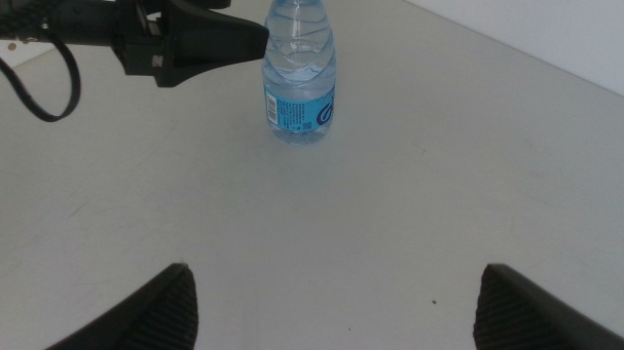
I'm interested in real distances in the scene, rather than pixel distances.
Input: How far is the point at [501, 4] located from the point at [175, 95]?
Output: 37.9 cm
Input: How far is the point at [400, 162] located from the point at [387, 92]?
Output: 9.9 cm
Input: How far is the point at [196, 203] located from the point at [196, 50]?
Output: 17.0 cm
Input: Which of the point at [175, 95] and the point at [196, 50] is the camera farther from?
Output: the point at [175, 95]
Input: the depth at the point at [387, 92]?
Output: 50.8 cm
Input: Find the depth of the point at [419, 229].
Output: 40.0 cm
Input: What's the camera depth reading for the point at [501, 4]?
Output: 52.8 cm
